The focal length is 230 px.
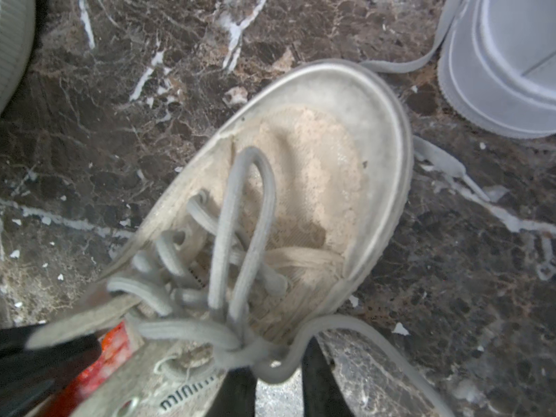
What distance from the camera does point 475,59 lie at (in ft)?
0.34

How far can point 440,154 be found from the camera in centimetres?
12.7

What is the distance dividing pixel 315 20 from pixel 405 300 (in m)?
0.17

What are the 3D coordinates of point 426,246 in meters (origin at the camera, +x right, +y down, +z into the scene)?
(0.081, 0.019, 0.128)

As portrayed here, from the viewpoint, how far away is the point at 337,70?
9.3 cm

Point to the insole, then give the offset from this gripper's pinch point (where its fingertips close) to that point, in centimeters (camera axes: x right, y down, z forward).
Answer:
(100, 364), offset (-6.8, 0.3, -0.6)

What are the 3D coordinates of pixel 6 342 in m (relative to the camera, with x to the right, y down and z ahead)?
(-0.083, 0.038, 0.070)

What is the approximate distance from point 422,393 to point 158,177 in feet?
0.64

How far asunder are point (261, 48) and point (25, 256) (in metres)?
0.22

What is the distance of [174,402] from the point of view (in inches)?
3.45

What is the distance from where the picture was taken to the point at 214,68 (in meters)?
0.16

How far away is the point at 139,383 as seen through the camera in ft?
0.26

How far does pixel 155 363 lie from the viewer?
0.260 feet

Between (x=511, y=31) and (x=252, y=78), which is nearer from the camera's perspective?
(x=511, y=31)

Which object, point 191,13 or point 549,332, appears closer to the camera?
point 549,332

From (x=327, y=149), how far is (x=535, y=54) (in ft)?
0.26

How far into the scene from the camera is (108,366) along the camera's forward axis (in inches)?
3.46

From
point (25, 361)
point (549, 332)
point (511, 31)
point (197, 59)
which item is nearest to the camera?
point (25, 361)
